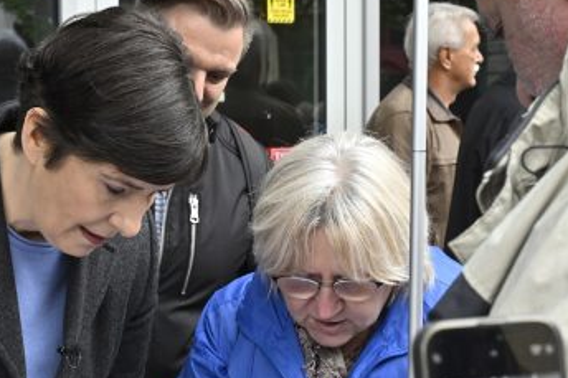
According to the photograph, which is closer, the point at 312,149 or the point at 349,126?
the point at 312,149

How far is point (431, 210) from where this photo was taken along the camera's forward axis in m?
4.62

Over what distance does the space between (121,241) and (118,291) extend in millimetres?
90

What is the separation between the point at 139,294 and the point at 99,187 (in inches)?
13.3

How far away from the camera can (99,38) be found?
1877 millimetres

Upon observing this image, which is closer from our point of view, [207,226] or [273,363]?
[273,363]

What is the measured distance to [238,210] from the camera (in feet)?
9.01

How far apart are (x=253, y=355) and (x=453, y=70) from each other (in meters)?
3.06

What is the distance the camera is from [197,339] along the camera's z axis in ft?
7.51

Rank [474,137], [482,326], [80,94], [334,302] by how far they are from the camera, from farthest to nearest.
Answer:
[474,137]
[334,302]
[80,94]
[482,326]

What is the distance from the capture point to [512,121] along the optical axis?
4.17 metres

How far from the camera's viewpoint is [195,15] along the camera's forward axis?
2.80 metres

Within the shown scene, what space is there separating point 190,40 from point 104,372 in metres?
0.95

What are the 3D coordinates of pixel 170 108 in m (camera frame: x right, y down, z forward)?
(-0.16, -0.12, 1.89)

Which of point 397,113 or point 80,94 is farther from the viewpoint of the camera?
point 397,113

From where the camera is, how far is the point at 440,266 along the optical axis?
2354mm

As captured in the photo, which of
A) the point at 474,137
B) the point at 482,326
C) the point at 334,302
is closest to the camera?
the point at 482,326

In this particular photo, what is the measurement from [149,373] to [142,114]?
2.90 feet

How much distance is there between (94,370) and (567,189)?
46.0 inches

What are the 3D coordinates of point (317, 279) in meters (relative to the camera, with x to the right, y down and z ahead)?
(0.06, 0.15, 2.20)

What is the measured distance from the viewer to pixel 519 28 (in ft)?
4.54

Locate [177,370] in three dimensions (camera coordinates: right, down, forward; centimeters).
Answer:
(-22, 37, 263)

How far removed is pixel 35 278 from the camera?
198 cm
